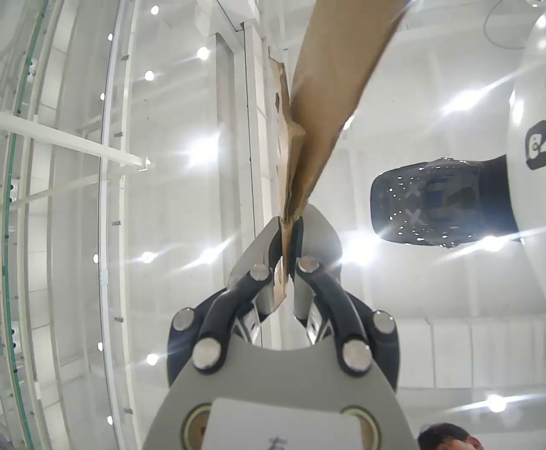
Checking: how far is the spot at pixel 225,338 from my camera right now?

0.06 m.

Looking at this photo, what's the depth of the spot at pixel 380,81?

3.19 m.

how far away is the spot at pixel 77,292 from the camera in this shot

3.35 m.

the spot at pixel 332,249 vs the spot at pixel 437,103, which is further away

The spot at pixel 437,103.

